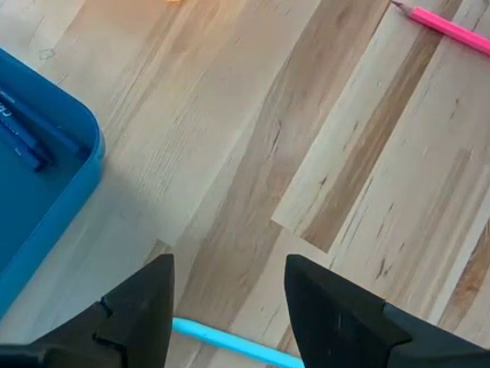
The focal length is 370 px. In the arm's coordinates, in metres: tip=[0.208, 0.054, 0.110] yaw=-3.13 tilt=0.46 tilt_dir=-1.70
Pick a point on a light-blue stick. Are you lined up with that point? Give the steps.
Light-blue stick: pixel (237, 344)
Where the gripper would land: (205, 261)
Error right in the picture ≈ 0.019 m
Error up in the picture ≈ -0.052 m
Picture right, in the arm's axes = (cos(yaw), sin(yaw)) = (cos(-3.13), sin(-3.13)) = (-1.000, -0.012)
Picture up, in the arm's axes = (-sin(yaw), cos(yaw)) = (0.012, -1.000)
Move = error right · picture right + error up · picture up = 0.019 · (-1.000, -0.012) + (-0.052) · (0.012, -1.000) = (-0.020, 0.052) m
Goal = tip + move = (0.208, 0.054) + (-0.020, 0.052) = (0.188, 0.106) m
Length of the move = √((-0.020)² + 0.052²) = 0.056 m
Lined up (within 0.02 m)? 0.056 ≥ 0.02, so no
